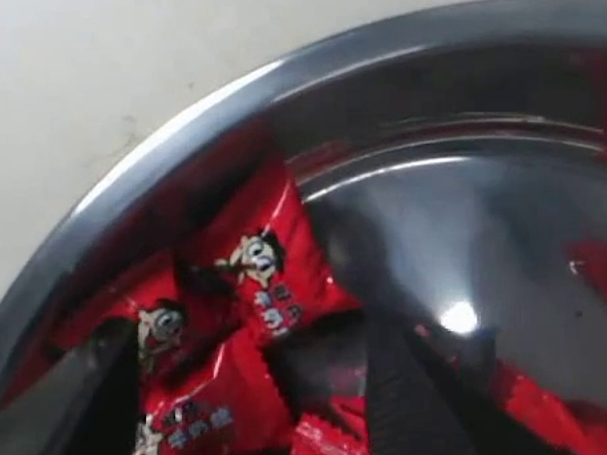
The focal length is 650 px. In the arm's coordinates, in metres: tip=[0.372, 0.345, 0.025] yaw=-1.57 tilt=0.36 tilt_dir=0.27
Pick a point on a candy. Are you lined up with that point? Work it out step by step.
Candy: at (259, 245)
Spot straight below the gripper: (266, 334)
Offset right in the image ≈ -0.002 m
Offset up in the image ≈ 0.020 m
Image right, in the arm's axes = (cos(yaw), sin(yaw)) = (cos(-1.57), sin(-1.57)) = (0.001, -1.000)
Image up, in the arm's axes = (-sin(yaw), cos(yaw)) = (1.000, 0.001)
Move = offset right * image right + offset up * image up = -0.002 * (0.001, -1.000) + 0.020 * (1.000, 0.001) = (0.020, 0.002) m
Target = tip + move = (0.372, 0.345) + (0.020, 0.002) = (0.392, 0.347) m
Length of the move = sqrt(0.020^2 + 0.002^2) = 0.02010 m
Lined up (within 0.02 m)? 0.02010 >= 0.02, so no
